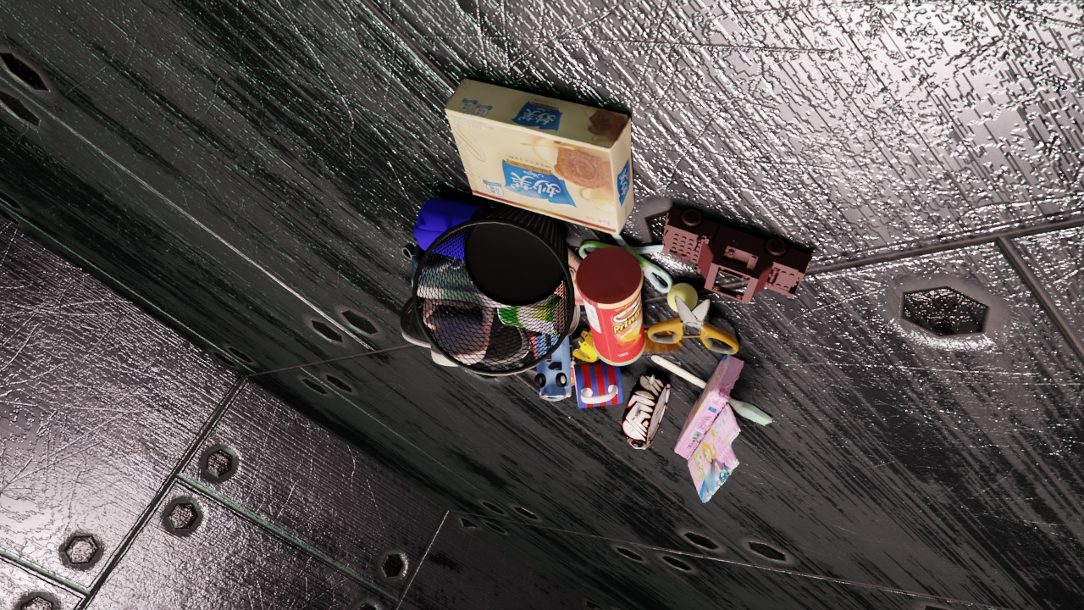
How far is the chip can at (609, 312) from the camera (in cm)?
108.6
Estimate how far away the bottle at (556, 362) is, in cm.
135.1
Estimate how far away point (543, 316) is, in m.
1.19
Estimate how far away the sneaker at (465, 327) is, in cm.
138.9
